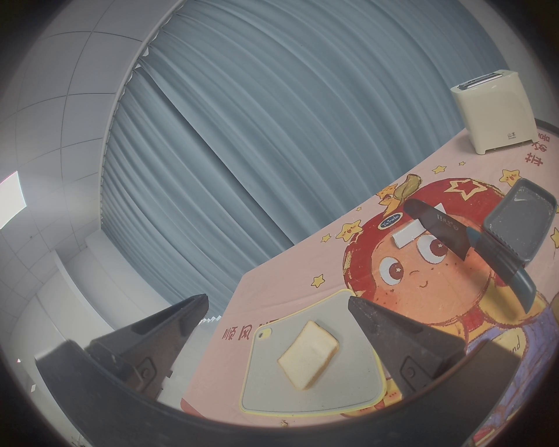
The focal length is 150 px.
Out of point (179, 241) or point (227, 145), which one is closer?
point (227, 145)

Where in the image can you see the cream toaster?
(494,110)

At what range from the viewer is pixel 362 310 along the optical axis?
7.8 cm

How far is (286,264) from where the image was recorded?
1.631 ft

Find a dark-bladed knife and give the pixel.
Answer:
[465, 233]

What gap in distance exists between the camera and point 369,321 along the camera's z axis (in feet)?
0.230

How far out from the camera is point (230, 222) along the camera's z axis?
3.881 feet

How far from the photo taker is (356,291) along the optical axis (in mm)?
240

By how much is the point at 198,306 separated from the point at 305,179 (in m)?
0.981

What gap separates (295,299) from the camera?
336 mm

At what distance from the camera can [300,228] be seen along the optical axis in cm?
108.4

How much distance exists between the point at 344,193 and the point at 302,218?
326mm

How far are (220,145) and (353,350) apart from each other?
114.0 cm

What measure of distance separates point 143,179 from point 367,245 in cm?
188.0

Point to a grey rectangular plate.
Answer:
(521, 219)

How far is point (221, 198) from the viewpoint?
1.087 meters

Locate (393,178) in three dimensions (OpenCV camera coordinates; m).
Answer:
(0.732, -0.286, 0.797)

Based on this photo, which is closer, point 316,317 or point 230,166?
point 316,317

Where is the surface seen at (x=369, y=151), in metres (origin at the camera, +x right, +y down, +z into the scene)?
(0.544, -0.431, 0.769)

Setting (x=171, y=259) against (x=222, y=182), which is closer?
(x=222, y=182)
